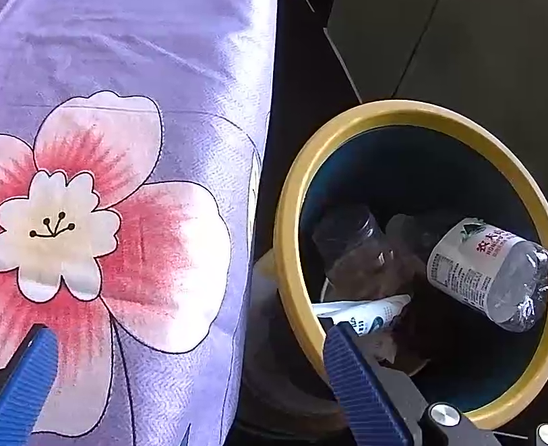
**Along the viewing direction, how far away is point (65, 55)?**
About 21.4cm

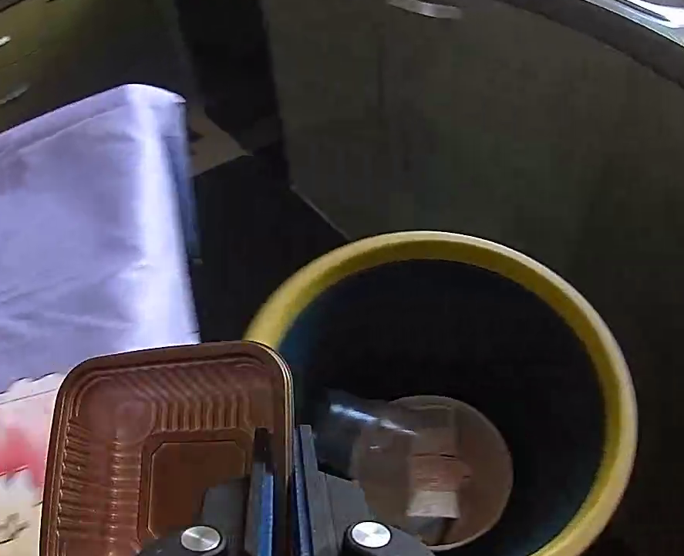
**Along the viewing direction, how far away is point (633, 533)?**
About 63.3cm

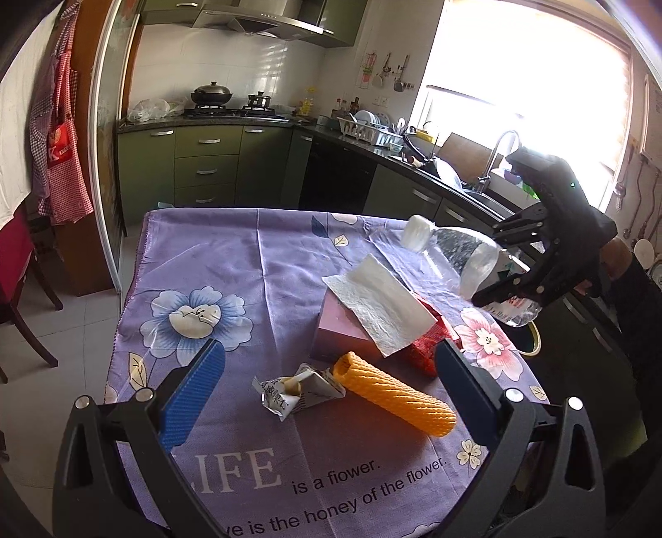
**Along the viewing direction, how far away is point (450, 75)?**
About 123.0cm

